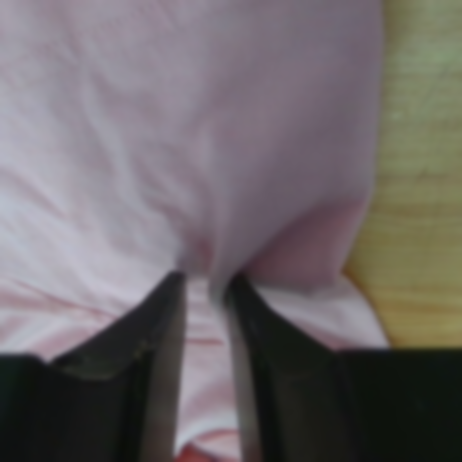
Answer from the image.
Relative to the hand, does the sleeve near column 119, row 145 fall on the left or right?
I'm going with left.
